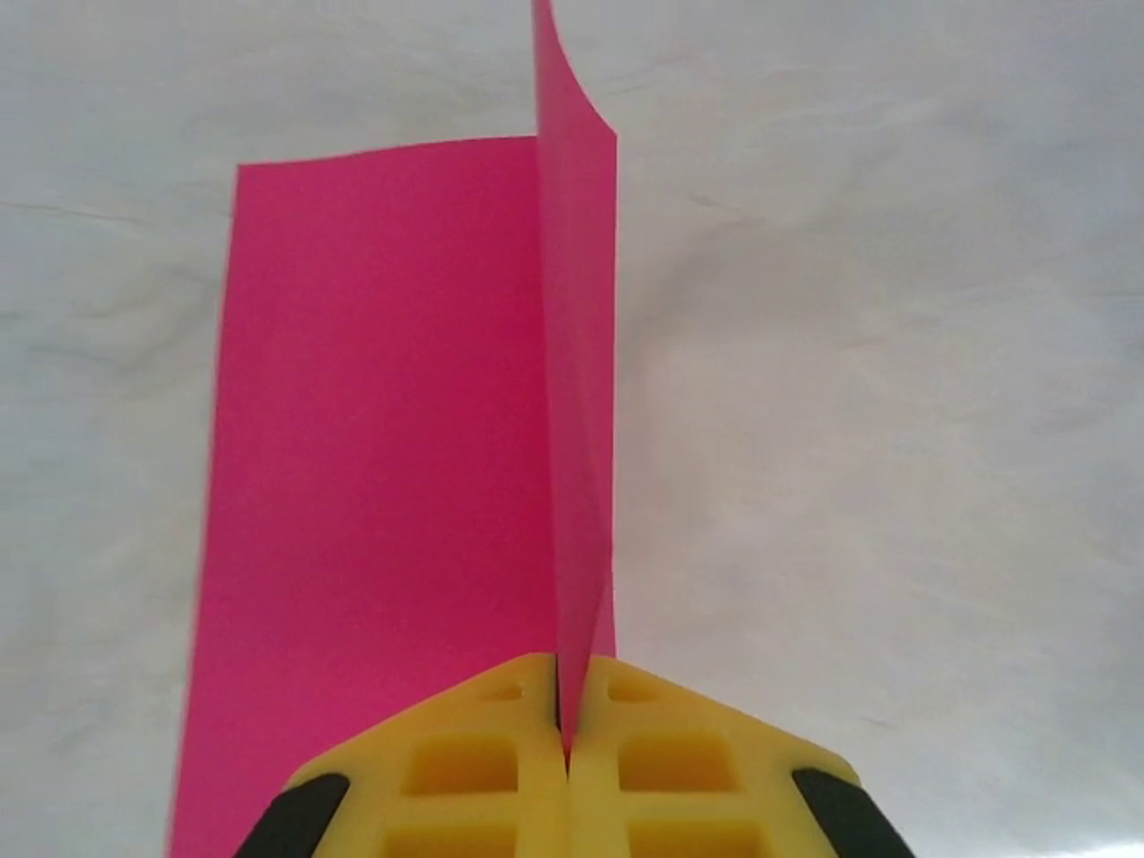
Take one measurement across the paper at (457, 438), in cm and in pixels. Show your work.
Real span ≈ 15.9 cm
Edges: (216, 414), (609, 454)
Span in the image = √((609 - 216)² + (454 - 414)²) = 395 px
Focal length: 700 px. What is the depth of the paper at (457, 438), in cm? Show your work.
Distance = focal length × real span / span in the image = 700 × 15.9 / 395 = 28.2 cm
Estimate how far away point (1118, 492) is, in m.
0.228
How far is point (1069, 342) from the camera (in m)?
0.235
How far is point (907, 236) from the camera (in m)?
0.247
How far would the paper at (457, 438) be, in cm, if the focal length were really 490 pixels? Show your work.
Distance = focal length × real span / span in the image = 490 × 15.9 / 395 = 19.7 cm
